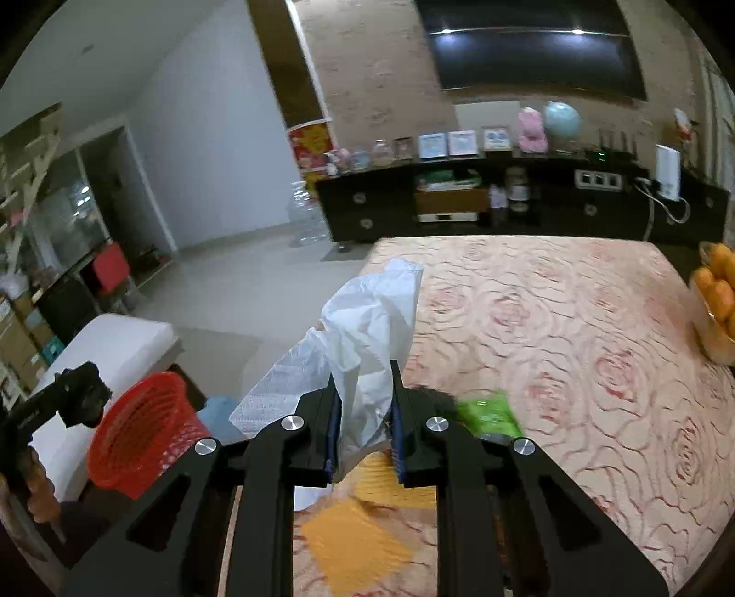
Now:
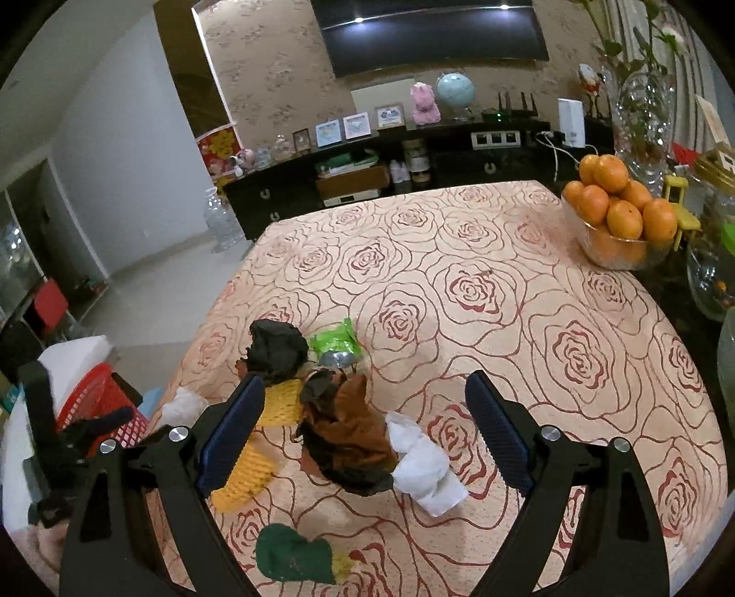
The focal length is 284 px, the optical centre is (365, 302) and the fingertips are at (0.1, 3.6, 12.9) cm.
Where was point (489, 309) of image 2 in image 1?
[628, 396]
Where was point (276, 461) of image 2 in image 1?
[410, 545]
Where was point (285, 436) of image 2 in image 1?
[424, 520]
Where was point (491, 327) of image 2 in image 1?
[630, 417]
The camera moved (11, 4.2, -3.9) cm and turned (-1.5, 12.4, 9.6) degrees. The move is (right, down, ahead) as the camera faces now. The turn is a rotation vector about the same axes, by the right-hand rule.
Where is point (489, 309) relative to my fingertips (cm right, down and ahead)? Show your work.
Same point in image 1: (628, 396)
Lens distortion: too large to triangulate
Depth ≈ 28.6 cm
Right of the camera ≈ 13.4 cm
Down from the camera ≈ 0.7 cm
From the fingertips = (right, down, depth) - fingertips = (13.4, 0.7, 28.6) - (0.1, 3.6, 12.9) = (13.3, -2.9, 15.7) cm
Would the fingertips close on that exact spot? no
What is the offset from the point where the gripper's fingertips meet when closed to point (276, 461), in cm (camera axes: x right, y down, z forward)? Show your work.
Same point in image 1: (410, 545)
Lens distortion: too large to triangulate
Depth ≈ 21.3 cm
Right of the camera ≈ -7.9 cm
Down from the camera ≈ 14.0 cm
From the fingertips = (right, down, depth) - fingertips = (-7.9, 14.0, 21.3) - (0.1, 3.6, 12.9) = (-8.0, 10.4, 8.4) cm
Would the fingertips close on that exact spot? no
